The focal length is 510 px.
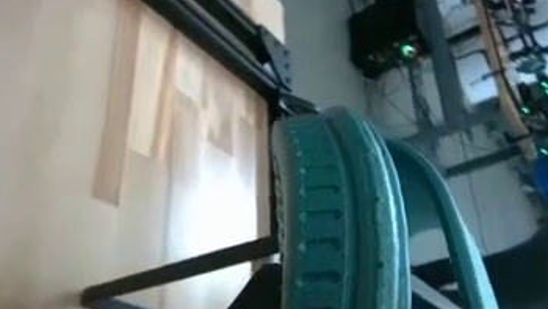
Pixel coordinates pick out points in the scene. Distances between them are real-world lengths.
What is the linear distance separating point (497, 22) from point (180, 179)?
3732 mm

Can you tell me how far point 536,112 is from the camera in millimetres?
3471

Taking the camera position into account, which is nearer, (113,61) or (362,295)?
(362,295)

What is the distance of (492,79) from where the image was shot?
3.402 meters

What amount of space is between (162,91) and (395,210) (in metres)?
0.391

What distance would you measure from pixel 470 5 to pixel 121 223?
153.36 inches

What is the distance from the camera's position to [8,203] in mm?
299

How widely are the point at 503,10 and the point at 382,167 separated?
405.6cm

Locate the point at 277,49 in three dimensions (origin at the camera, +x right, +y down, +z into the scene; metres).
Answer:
(0.005, -0.122, 0.615)

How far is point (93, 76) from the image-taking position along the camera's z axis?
1.280 feet

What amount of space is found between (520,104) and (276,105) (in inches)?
127.35

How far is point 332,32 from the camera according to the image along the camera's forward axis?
3.501 metres

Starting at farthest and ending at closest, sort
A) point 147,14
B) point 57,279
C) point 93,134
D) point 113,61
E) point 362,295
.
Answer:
point 147,14
point 113,61
point 93,134
point 57,279
point 362,295

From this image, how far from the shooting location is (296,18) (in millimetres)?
3094

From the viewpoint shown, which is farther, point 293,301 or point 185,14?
point 185,14

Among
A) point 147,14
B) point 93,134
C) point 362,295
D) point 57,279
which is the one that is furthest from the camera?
point 147,14

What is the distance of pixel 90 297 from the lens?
31.9cm

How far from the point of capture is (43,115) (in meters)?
0.341

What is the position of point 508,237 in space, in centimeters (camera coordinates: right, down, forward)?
(204.8, 72.7, 440.5)

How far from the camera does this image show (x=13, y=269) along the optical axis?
28.7cm

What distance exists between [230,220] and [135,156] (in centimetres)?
11.5

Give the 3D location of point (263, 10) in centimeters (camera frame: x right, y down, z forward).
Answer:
(-1.3, -18.2, 66.8)

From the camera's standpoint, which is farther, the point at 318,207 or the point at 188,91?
the point at 188,91
